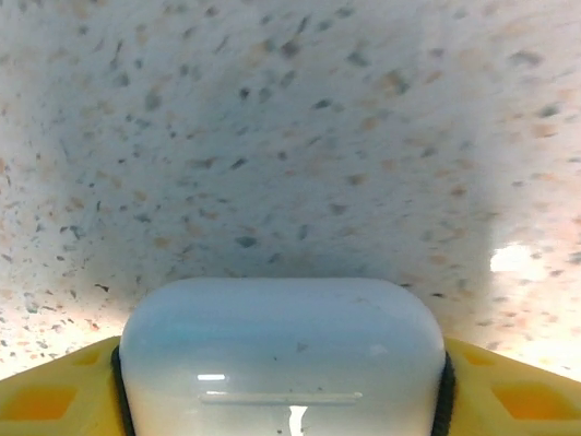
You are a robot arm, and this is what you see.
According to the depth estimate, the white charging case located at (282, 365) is 7 cm from the camera.
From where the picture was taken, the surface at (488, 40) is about 7 cm away.
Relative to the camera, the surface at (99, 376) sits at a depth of 7 cm.
